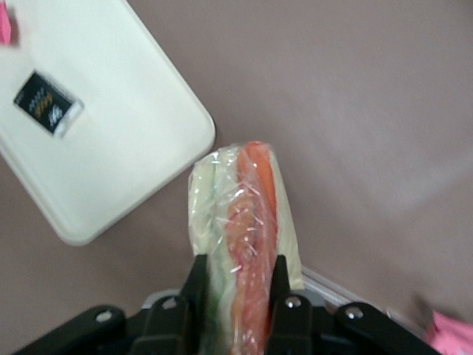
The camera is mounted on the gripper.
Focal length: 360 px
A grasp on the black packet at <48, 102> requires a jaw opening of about 5.3 cm.
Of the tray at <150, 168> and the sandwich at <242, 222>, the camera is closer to the sandwich.
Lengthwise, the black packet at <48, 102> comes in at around 7.5 cm.
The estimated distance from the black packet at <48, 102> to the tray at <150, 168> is 15.6 cm.
